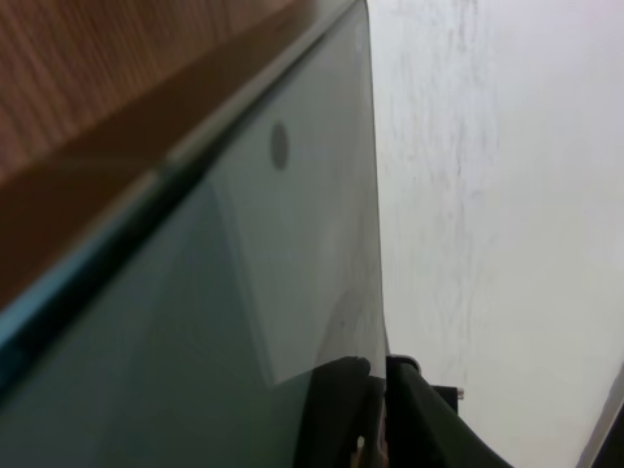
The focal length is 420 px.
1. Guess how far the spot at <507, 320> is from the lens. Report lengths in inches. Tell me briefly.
Somewhere near 23.2 inches.
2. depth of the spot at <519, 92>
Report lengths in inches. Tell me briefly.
Maybe 15.0 inches.
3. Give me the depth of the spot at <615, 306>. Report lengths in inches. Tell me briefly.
18.7 inches from the camera.
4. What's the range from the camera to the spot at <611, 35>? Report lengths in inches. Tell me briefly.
Looks like 12.3 inches.
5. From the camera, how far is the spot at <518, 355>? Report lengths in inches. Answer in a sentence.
It's about 24.8 inches away.
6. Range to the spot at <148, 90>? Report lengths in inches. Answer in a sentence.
I'd say 12.1 inches.
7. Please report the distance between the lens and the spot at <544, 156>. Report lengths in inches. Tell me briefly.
Estimated at 15.9 inches.
